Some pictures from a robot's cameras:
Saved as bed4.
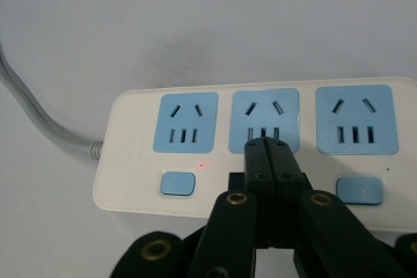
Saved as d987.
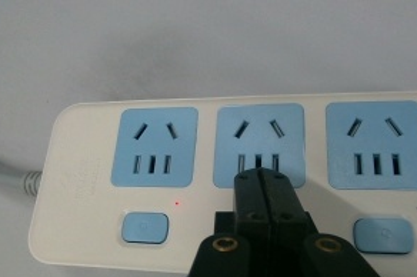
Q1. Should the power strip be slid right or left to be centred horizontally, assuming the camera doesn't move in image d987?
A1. Left

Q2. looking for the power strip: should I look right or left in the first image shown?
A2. Right

